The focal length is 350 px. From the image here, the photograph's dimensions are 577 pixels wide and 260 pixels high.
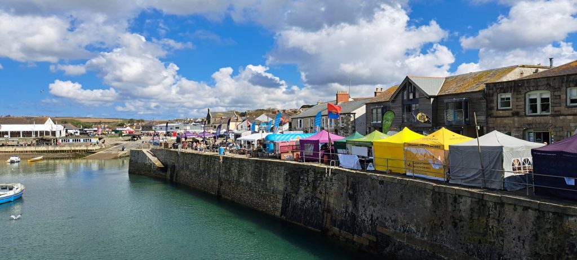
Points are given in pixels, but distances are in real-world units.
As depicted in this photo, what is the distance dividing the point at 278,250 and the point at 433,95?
18783 millimetres

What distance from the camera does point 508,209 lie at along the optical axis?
1205 centimetres

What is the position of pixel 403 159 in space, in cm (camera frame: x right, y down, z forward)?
(600, 152, 1809)

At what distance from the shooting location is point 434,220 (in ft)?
47.1

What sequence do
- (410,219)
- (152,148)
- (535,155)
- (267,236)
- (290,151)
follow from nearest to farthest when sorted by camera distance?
(535,155) → (410,219) → (267,236) → (290,151) → (152,148)

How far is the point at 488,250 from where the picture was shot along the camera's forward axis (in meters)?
12.5

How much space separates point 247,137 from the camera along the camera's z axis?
35.8 meters

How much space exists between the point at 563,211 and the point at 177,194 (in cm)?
3027

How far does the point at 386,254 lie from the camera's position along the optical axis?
1608 cm

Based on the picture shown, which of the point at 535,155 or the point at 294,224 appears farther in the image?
the point at 294,224

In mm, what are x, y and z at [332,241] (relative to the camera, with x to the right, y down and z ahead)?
(2392, 6080, 19047)

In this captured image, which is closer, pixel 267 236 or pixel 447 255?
pixel 447 255

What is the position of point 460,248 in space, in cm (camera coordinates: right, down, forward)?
(655, 452, 1328)

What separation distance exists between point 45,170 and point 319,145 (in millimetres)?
49259

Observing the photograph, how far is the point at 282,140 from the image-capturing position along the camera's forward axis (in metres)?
29.2

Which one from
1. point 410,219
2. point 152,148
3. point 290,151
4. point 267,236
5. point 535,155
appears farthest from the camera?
point 152,148

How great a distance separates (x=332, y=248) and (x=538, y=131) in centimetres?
1471

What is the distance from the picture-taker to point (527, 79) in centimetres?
2100

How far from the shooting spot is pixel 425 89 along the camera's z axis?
96.8 feet

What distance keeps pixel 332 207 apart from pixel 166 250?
9.47 metres

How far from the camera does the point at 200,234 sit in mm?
21641

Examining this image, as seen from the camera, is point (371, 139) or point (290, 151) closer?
point (371, 139)

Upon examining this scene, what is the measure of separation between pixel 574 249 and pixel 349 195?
9.80 m
